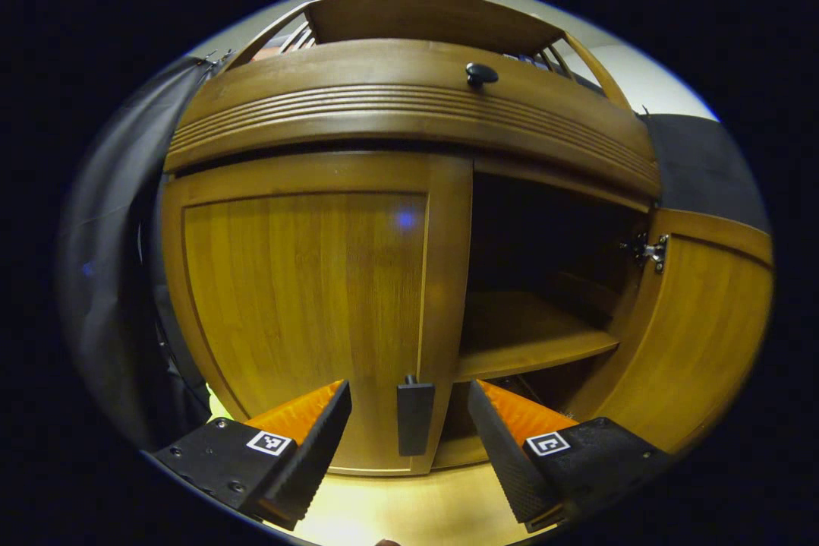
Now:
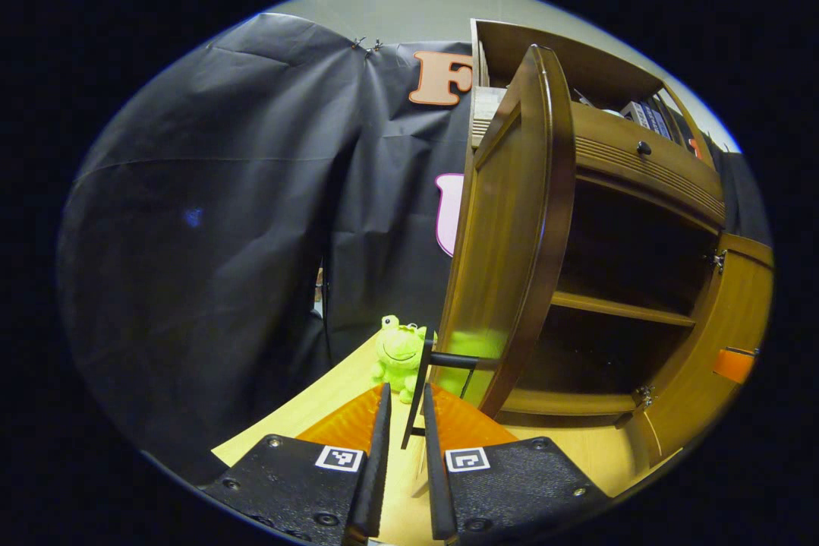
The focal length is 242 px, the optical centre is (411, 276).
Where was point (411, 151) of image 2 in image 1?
hidden
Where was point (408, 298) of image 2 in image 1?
hidden
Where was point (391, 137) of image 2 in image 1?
hidden
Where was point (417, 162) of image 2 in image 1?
hidden
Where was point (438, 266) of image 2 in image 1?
hidden
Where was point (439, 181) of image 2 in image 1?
hidden
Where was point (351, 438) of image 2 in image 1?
on the gripper
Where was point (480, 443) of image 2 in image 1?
on the gripper
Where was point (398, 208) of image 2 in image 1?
hidden
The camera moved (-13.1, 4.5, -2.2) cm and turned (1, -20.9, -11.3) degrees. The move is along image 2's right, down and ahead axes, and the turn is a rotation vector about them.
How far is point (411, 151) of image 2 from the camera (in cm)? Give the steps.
Same point in image 1: hidden, so can't triangulate
Depth by eye ≈ 69.1 cm
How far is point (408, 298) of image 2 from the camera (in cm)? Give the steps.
Same point in image 1: hidden, so can't triangulate
Depth by eye ≈ 84.0 cm
